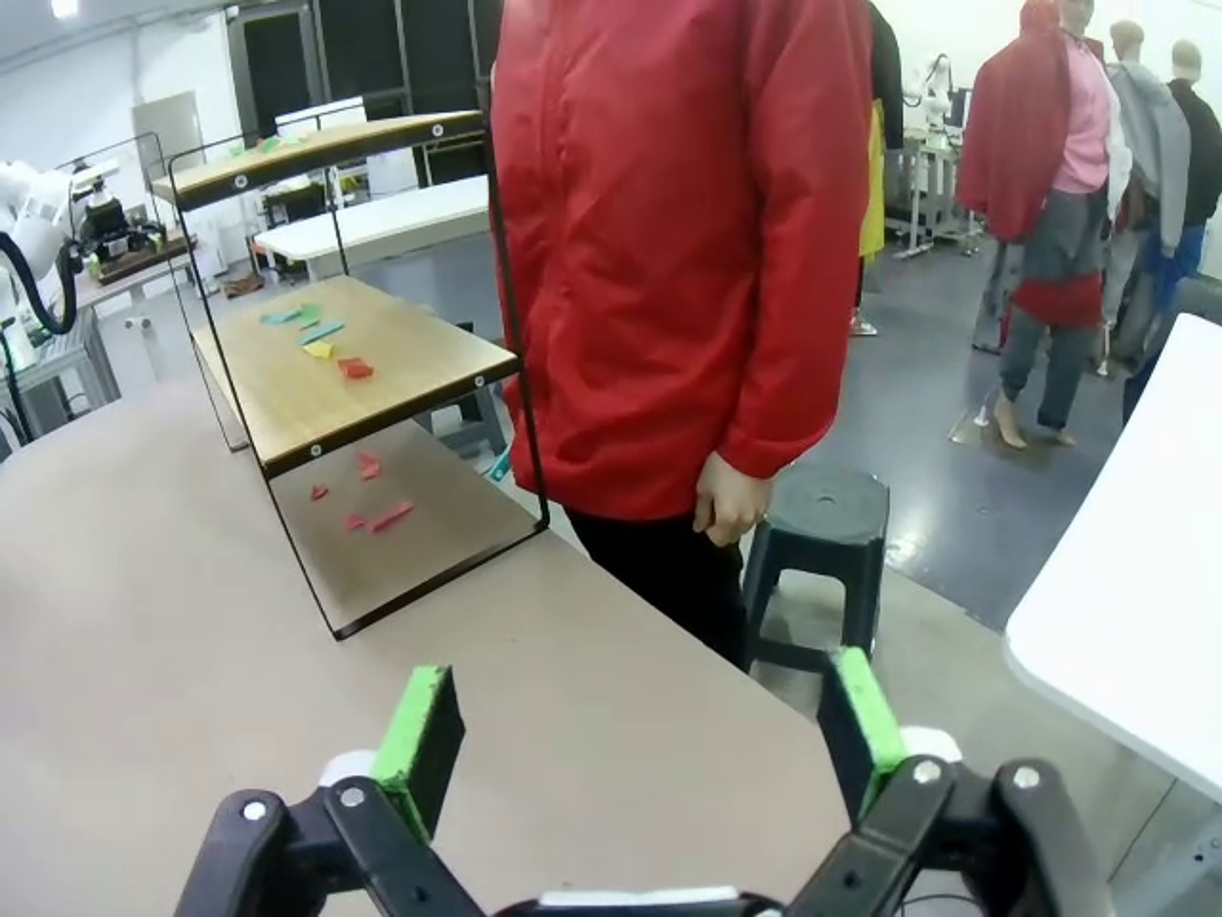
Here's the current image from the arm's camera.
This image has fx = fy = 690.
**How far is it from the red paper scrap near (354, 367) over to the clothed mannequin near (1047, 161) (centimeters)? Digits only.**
210.1

